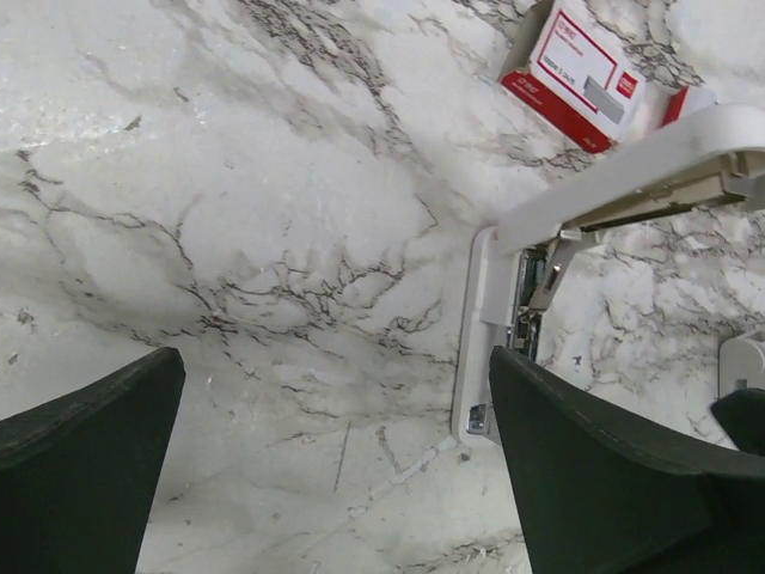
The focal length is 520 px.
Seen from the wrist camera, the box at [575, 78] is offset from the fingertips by 0.107 m right.
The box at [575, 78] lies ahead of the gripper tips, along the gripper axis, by 0.143 m.
